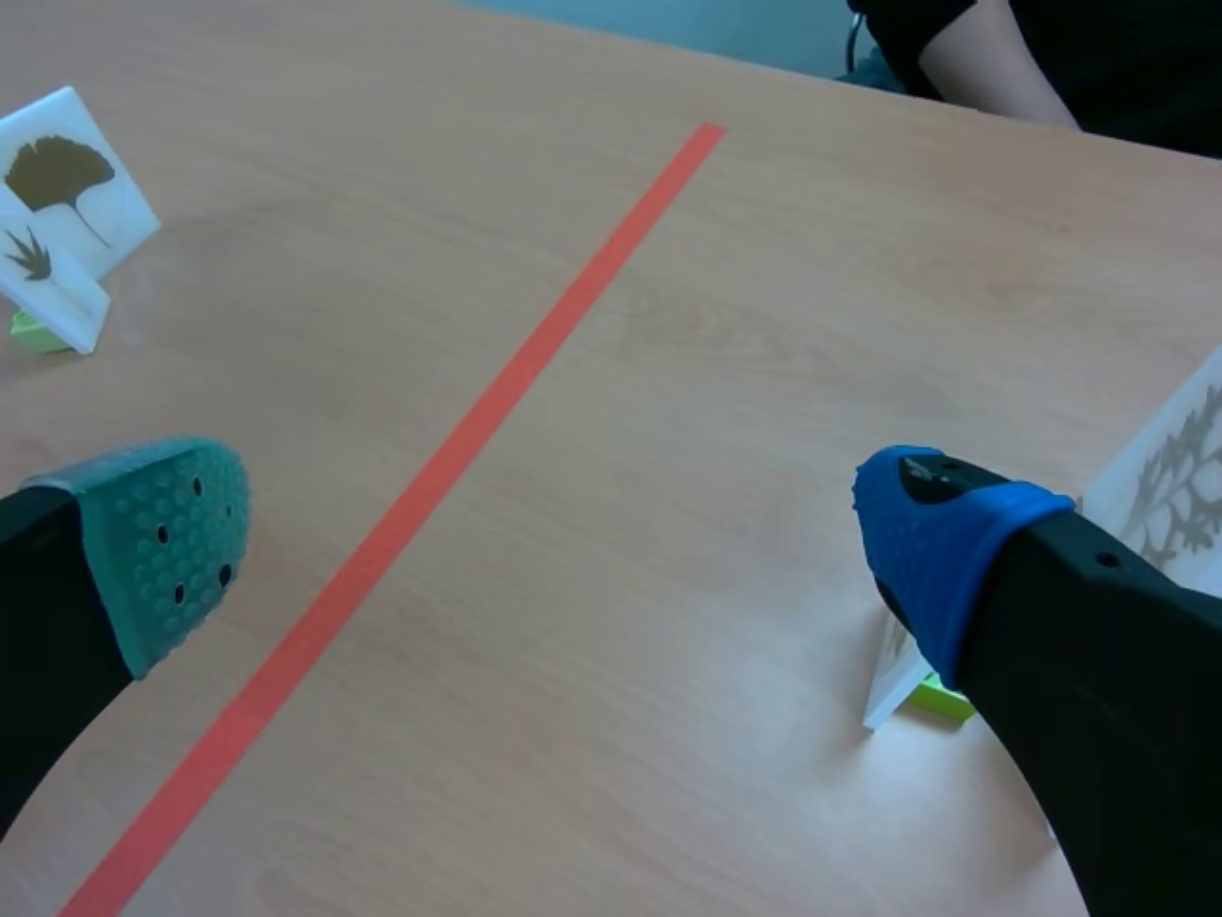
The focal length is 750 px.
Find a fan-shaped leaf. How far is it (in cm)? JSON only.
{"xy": [52, 170], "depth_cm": 42.8}
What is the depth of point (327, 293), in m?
0.462
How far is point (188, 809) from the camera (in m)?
0.292
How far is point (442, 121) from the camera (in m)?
0.567
